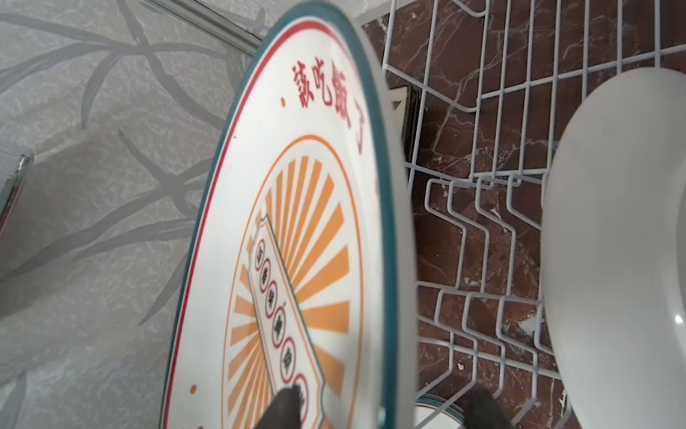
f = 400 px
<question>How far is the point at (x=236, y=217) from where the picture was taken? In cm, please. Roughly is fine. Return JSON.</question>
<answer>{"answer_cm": 20}</answer>
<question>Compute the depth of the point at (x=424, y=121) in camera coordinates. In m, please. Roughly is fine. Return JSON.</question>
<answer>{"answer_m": 0.48}</answer>
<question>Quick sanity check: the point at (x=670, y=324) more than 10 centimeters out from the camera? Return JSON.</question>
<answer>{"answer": true}</answer>
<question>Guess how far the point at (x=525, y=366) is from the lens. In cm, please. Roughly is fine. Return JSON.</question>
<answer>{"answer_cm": 33}</answer>
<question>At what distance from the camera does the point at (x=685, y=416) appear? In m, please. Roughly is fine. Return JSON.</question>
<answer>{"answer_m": 0.16}</answer>
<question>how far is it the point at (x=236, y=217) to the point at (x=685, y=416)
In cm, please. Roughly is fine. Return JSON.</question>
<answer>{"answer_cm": 21}</answer>
